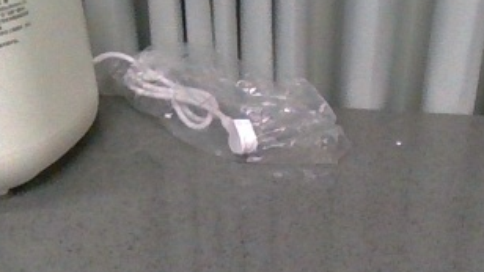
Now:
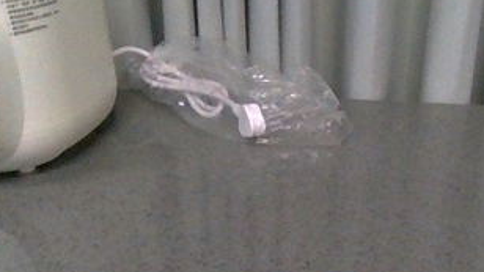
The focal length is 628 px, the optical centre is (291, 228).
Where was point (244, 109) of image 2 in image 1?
[235, 124]
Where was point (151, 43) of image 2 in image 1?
[136, 46]
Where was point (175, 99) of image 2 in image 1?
[161, 110]
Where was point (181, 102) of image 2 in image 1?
[168, 114]
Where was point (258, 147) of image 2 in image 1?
[249, 165]
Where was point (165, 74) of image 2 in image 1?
[151, 82]
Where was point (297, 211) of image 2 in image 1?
[290, 243]
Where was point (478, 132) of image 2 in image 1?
[483, 148]
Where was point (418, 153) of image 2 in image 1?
[420, 172]
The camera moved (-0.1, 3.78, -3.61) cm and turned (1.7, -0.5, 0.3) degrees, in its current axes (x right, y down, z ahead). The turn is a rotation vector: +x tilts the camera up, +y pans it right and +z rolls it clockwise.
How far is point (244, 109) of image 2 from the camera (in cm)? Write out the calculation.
In image 1: (235, 124)
Lens distortion: small
Corrected for the turn = (235, 124) rotated by (-1.7, 0.5, -0.3) degrees = (240, 143)
Parallax in y = 143 - 109 = 34 px
Pixels from centre = 143 - 228 = -85 px
Depth = (focal length * move down - pixels from centre * move ahead) / parallax = (628 * 3.78 - (-85) * (-3.61)) / 34 = (2373.84 - 306.85) / 34 = 2066.99 / 34 = 60.8 cm
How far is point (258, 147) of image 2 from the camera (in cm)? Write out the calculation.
In image 1: (249, 165)
Lens distortion: small
Corrected for the turn = (249, 165) rotated by (-1.7, 0.5, -0.3) degrees = (254, 184)
Parallax in y = 184 - 147 = 37 px
Pixels from centre = 184 - 228 = -44 px
Depth = (focal length * move down - pixels from centre * move ahead) / parallax = (628 * 3.78 - (-44) * (-3.61)) / 37 = (2373.84 - 158.84) / 37 = 2215 / 37 = 59.9 cm
